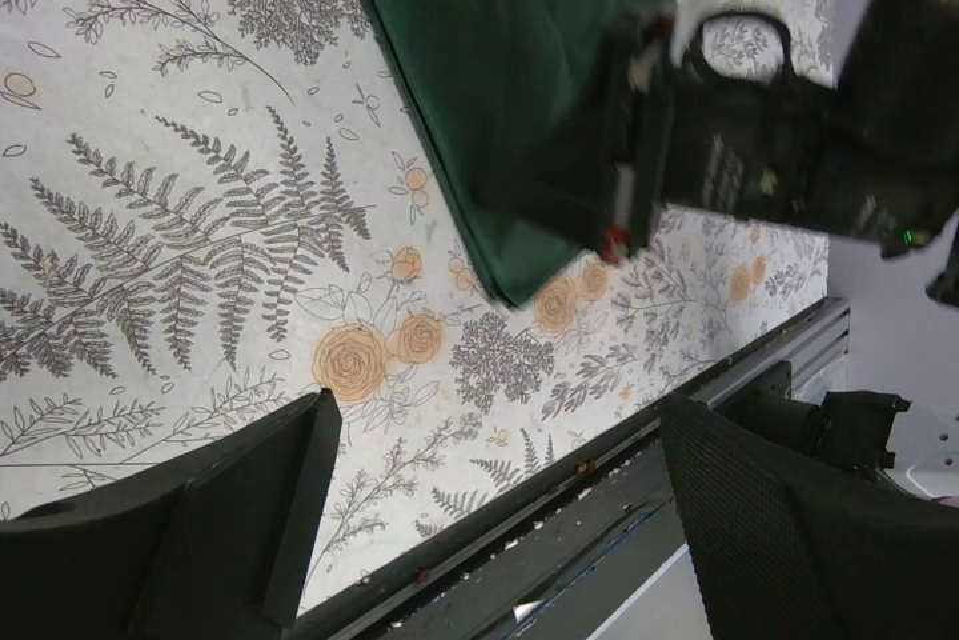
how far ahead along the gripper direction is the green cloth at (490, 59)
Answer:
22.9 centimetres.
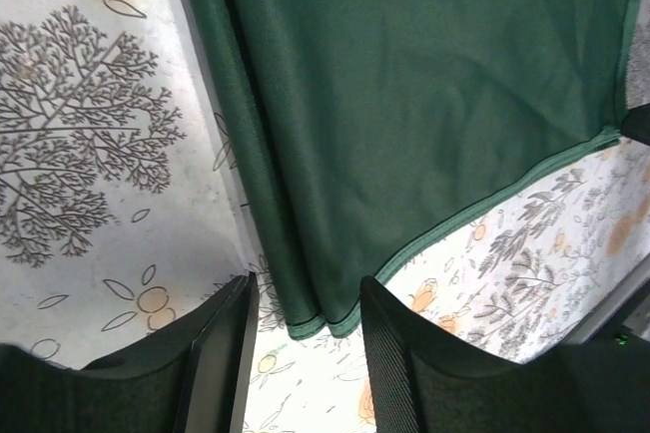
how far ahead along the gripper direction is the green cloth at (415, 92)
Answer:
6.4 centimetres.
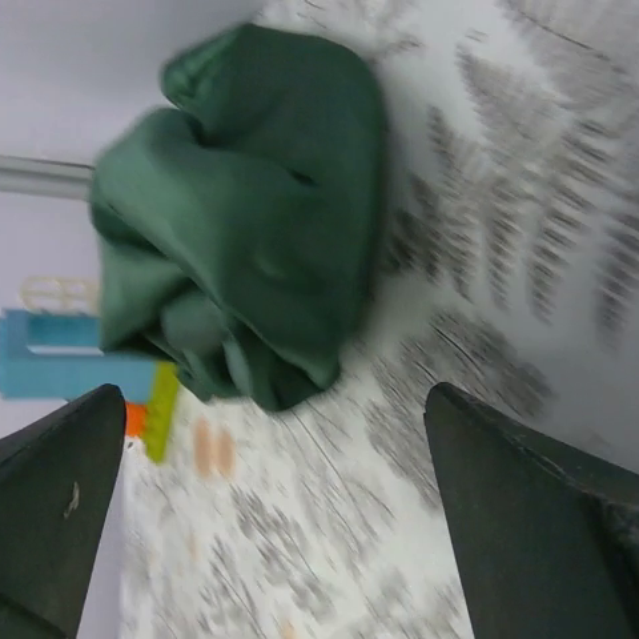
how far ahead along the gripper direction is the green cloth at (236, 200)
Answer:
3.7 centimetres.
